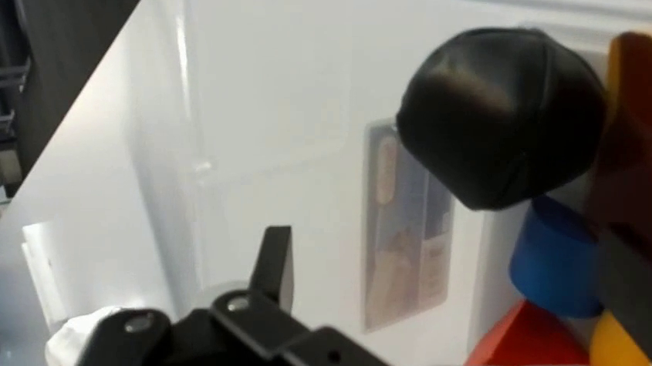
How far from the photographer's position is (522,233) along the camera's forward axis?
19.5cm

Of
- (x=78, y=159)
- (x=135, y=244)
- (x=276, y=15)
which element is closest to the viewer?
(x=276, y=15)

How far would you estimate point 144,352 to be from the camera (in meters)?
0.100

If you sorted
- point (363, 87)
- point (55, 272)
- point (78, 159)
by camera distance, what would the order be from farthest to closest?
point (55, 272), point (78, 159), point (363, 87)

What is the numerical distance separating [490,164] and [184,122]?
36.3cm

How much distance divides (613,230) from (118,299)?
2.775 feet

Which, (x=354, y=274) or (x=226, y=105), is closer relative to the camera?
(x=354, y=274)

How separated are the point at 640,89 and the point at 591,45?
25 millimetres

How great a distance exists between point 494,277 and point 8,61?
17.177ft

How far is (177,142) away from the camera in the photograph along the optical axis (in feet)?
1.636

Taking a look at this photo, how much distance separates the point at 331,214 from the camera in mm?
326

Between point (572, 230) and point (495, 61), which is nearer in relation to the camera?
point (495, 61)

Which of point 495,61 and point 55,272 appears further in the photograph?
point 55,272

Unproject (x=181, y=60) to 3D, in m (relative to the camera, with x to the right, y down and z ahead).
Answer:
(-0.113, -0.096, 0.444)

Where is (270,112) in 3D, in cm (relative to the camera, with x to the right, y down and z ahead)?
(-3.4, -4.4, 35.3)

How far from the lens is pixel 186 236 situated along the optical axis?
54.5cm

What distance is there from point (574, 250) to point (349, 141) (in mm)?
143

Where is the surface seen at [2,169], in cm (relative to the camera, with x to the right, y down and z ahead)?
(-300.5, -13.3, 536.5)

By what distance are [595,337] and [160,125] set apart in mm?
430

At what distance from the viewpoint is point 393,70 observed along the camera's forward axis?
0.254 meters

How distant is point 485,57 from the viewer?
0.150 meters

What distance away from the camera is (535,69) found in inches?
5.63

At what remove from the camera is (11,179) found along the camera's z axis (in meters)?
5.444
